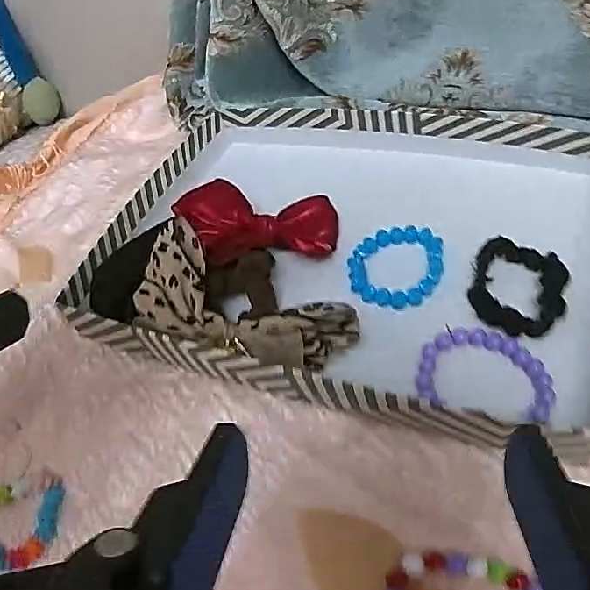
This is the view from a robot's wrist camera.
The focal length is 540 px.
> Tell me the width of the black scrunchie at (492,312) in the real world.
Something like 5.6 centimetres.
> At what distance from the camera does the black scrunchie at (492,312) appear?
Somewhere near 28.9 centimetres.
